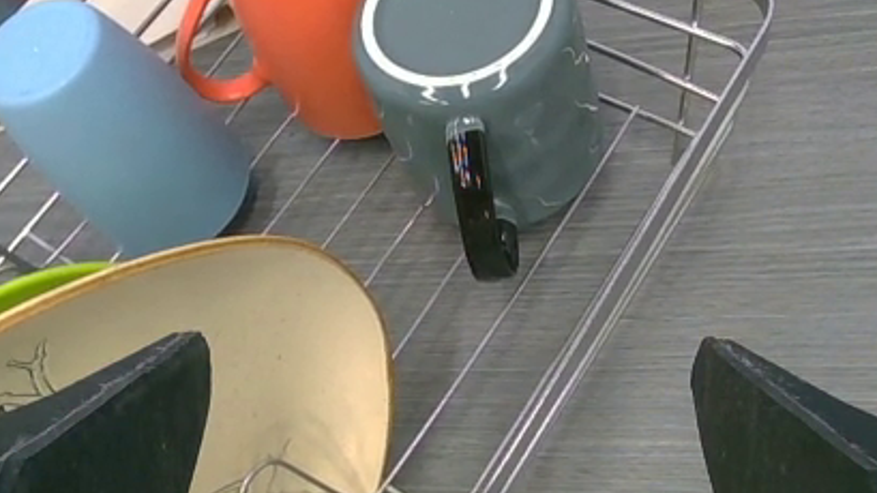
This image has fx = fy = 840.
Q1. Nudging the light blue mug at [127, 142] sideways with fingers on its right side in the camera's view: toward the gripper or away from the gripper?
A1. away from the gripper

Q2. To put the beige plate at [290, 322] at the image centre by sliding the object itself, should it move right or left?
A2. right

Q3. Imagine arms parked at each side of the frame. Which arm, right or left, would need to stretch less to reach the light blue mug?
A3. left

